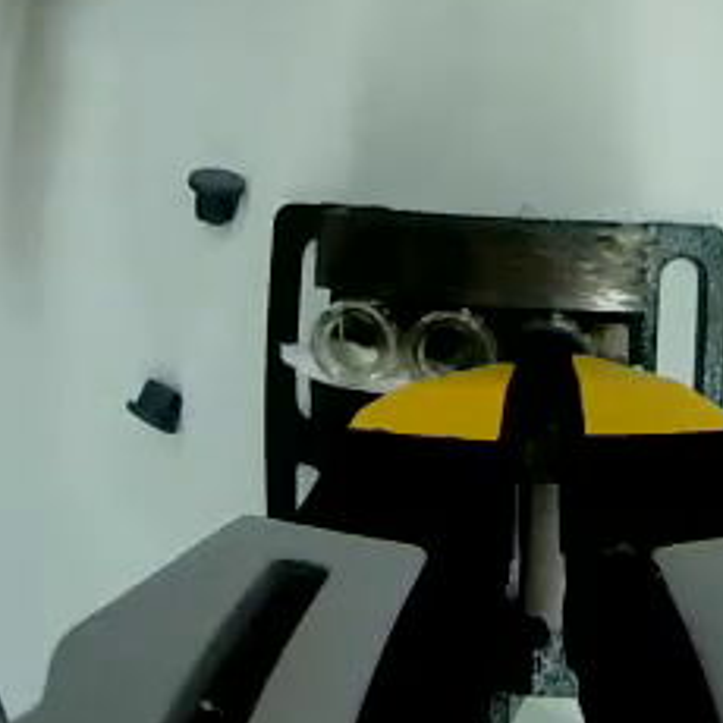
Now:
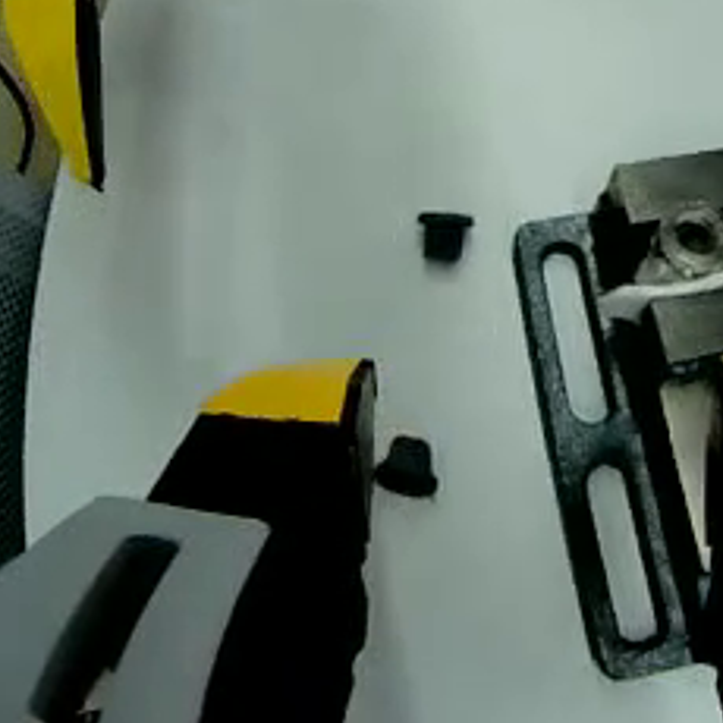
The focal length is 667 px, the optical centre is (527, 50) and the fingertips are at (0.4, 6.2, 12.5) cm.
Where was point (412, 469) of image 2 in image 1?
[160, 410]
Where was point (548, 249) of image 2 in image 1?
[308, 235]
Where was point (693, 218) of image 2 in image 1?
[364, 316]
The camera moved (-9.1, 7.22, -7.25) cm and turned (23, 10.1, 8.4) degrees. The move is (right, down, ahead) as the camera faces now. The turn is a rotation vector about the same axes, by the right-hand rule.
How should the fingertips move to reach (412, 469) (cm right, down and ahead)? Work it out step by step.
Same point in image 1: (160, 410)
Lens distortion: too large to triangulate
Depth ≈ 15.7 cm
Right of the camera ≈ -3.2 cm
Down from the camera ≈ 11.6 cm
From the fingertips = (right, down, depth) − fingertips = (-3.2, 11.6, 15.7) − (0.4, 6.2, 12.5) = (-3.6, 5.4, 3.2) cm
Would closing now pinch that exact spot? no
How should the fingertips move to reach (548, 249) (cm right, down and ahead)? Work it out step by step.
Same point in image 1: (308, 235)
Lens distortion: large, but it mostly cancels out here
Without the rotation = (308, 235) rotated by (-23, -10.1, -8.4) degrees = (154, 673)
Parallax in y = 673 − 249 = 424 px
Pixels from centre = 673 − 50 = 623 px
Depth = (focal length × move down − pixels from centre × move ahead) ÷ parallax = (667 × 7.22 − 623 × (-7.25)) ÷ 424 = (4815.74 − (-4516.75)) ÷ 424 = 9332.49 ÷ 424 = 22.0 cm
Right of the camera ≈ 0.7 cm
Down from the camera ≈ 6.8 cm
From the fingertips = (right, down, depth) − fingertips = (0.7, 6.8, 22.0) − (0.4, 6.2, 12.5) = (0.3, 0.6, 9.5) cm
Would closing now pinch that exact spot? no
